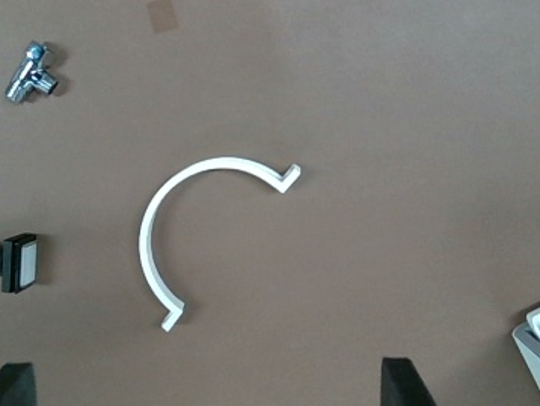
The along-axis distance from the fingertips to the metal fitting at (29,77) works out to 38.0cm.
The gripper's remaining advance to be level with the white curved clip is 37.6cm.
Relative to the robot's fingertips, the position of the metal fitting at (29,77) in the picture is higher.
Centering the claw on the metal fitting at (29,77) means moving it 19.1cm left and 9.7cm up.
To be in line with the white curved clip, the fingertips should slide 3.8cm right.
